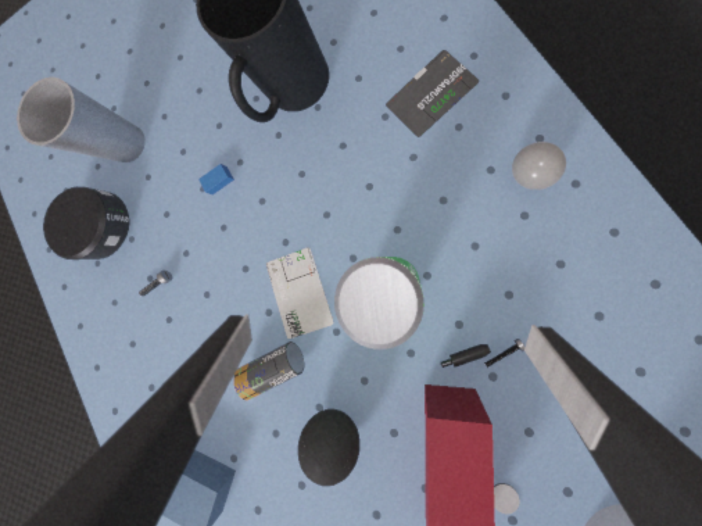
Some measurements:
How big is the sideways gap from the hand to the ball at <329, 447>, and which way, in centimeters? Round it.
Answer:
4 to the left
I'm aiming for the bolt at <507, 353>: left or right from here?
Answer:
right
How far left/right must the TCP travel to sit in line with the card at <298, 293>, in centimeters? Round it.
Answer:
8 to the left
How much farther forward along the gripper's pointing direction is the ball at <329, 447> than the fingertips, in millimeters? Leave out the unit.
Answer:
72
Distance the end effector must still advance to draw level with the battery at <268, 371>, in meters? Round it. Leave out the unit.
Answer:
0.12
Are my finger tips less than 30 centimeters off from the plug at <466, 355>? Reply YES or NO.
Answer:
YES
